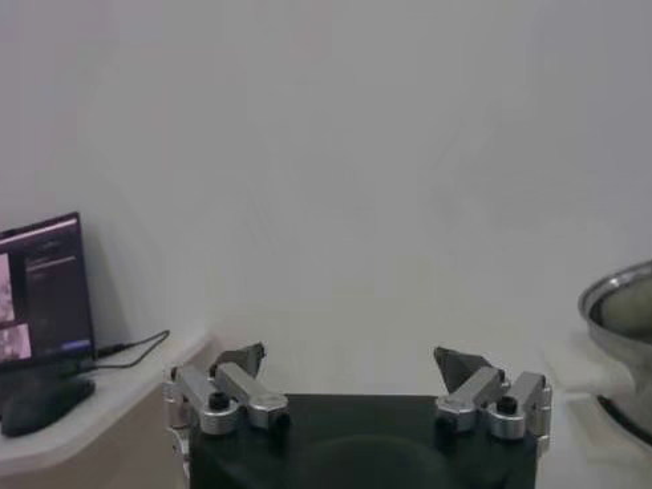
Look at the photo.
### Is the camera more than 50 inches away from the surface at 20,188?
No.

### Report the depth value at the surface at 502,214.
The surface at 502,214 sits about 25.1 inches away.

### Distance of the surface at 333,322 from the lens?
I'd estimate 27.2 inches.

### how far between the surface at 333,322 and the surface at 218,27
19.6 inches or so.

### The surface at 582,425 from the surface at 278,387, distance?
About 18.7 inches.

